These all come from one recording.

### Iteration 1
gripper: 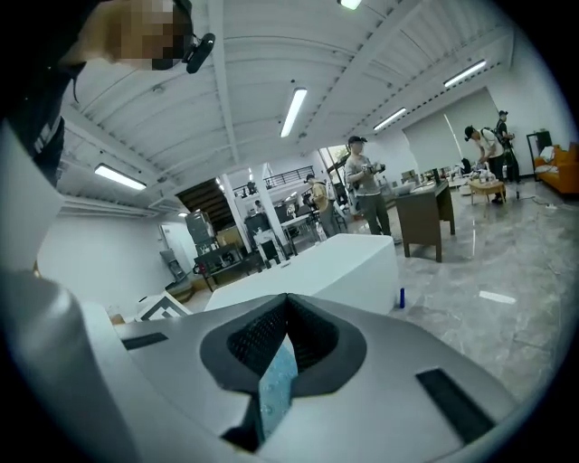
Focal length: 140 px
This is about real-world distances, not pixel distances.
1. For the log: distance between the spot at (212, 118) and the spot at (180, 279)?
429cm.
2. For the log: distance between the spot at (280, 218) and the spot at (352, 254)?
295cm.
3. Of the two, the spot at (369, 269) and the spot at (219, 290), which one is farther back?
The spot at (219, 290).
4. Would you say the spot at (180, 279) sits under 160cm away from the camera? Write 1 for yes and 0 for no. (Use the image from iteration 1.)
0
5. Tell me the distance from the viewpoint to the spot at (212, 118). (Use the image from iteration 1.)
172cm.

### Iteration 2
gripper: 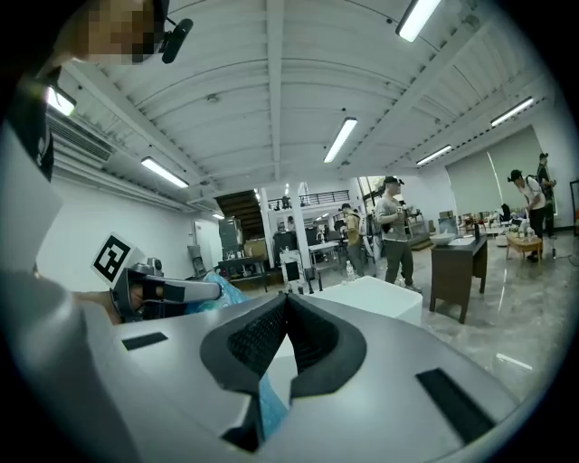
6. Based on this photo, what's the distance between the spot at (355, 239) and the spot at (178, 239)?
495cm.
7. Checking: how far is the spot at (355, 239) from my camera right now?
266cm.
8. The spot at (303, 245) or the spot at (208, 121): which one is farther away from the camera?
The spot at (303, 245).
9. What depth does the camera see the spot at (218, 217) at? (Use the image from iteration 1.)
459cm.
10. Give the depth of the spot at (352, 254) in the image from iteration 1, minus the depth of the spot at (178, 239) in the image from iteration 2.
-264cm.
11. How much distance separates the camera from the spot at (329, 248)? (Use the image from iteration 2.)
347cm.
